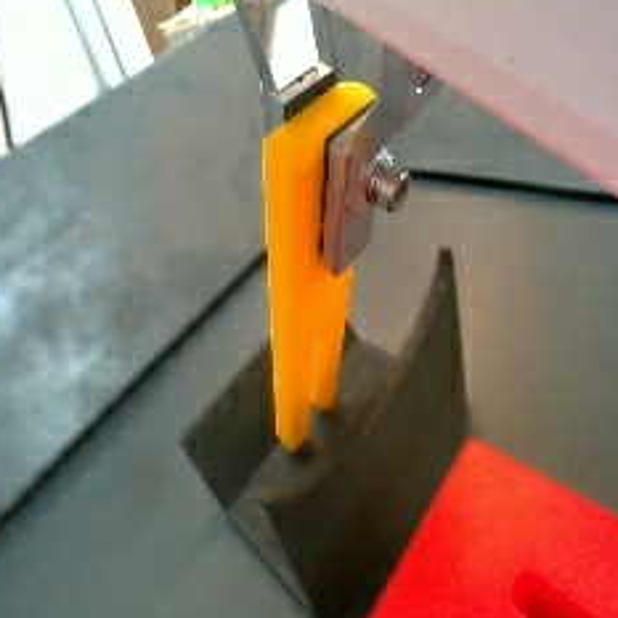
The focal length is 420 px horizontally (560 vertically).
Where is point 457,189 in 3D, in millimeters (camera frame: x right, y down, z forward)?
(133, -80, 377)

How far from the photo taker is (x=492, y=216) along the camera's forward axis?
1.101 feet

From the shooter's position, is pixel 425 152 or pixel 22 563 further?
pixel 425 152

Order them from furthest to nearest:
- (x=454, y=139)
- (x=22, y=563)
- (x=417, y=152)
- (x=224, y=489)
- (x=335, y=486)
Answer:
(x=417, y=152), (x=454, y=139), (x=22, y=563), (x=224, y=489), (x=335, y=486)

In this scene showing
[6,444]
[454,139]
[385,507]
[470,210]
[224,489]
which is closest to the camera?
[385,507]

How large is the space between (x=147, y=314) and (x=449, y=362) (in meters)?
0.253

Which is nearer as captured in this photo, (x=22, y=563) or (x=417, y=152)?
(x=22, y=563)

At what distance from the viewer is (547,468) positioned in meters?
0.198

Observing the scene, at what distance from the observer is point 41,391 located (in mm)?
312

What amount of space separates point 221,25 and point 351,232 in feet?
1.327

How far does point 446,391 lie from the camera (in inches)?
8.52

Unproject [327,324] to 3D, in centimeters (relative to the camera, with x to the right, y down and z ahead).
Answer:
(0.8, 0.6, 19.3)

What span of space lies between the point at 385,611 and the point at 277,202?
0.339ft

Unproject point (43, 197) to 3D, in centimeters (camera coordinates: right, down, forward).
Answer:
(-23.3, -7.4, 35.5)

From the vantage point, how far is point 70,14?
46.5cm

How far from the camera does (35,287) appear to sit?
0.332 metres

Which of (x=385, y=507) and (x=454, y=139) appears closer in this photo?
(x=385, y=507)

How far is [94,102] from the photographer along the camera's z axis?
0.393m

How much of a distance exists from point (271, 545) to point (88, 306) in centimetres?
23.1

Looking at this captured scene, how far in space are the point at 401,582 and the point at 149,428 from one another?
0.226 meters

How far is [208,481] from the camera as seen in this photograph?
229 millimetres

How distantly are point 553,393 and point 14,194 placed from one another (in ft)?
1.373

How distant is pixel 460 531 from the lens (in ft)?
0.461
